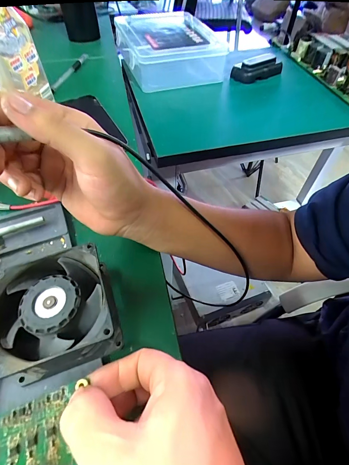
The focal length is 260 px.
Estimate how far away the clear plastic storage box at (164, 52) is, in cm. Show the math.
Edges: (117, 47), (228, 47)
True size ≈ 22.4 cm
Size in pixels = 228 − 117 = 111 px
Distance from the camera = focal length × true size / size in pixels = 260 × 22.4 / 111 = 52.5 cm
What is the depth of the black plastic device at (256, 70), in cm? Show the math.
Edges: (230, 75), (282, 67)
True size ≈ 10.3 cm
Size in pixels = √((282 − 230)² + (75 − 67)²) = 53 px
Distance from the camera = focal length × true size / size in pixels = 260 × 10.3 / 53 = 50.5 cm
